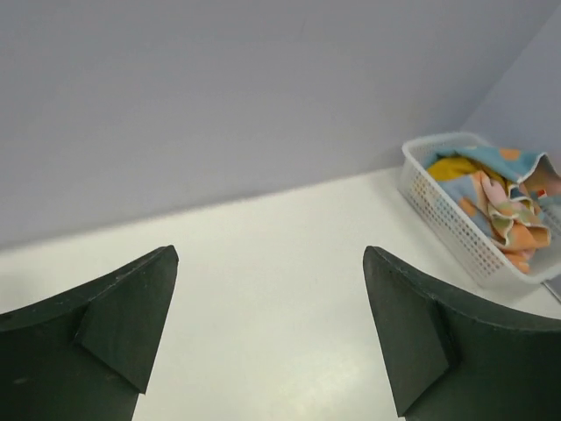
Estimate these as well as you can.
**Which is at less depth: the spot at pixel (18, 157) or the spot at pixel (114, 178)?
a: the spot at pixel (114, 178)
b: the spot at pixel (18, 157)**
b

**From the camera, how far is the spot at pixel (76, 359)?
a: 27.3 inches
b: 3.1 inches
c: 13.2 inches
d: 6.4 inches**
b

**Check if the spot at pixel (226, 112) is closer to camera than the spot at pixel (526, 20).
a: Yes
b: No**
a

